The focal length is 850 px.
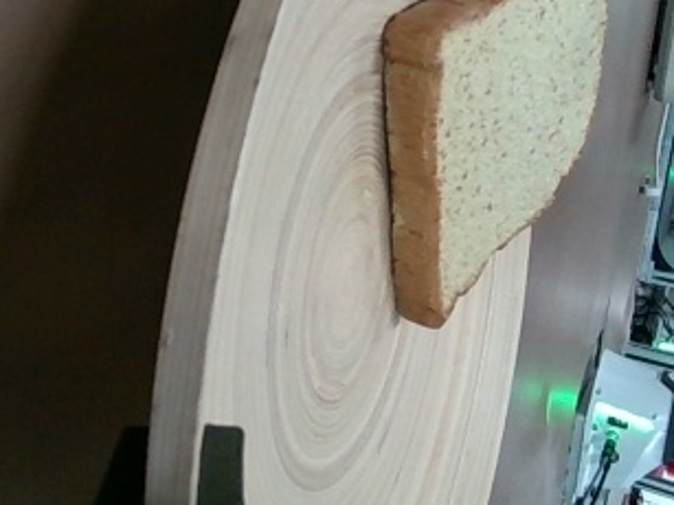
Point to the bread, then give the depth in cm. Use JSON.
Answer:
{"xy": [488, 124], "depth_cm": 28.0}

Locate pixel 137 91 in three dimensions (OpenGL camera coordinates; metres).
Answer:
(-0.043, 0.035, -0.179)

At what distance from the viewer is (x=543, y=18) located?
293mm

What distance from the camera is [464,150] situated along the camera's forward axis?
26.9cm

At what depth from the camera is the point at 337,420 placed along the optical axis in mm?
261

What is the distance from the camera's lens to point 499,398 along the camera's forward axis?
1.261 ft

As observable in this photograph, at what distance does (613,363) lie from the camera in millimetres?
1326

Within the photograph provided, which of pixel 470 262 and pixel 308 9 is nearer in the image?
pixel 308 9

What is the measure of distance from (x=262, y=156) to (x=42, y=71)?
51 millimetres

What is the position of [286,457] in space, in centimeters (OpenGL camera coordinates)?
(-1.4, -5.2, -22.7)

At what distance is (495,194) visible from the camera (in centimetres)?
30.1

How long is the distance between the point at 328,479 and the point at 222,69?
0.15 meters

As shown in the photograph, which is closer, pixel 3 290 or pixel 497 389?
pixel 3 290

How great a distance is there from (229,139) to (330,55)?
8.3 cm

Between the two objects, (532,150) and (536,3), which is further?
(532,150)

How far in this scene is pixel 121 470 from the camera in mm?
143

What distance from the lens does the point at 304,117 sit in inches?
8.00

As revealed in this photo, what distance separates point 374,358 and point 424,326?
23mm
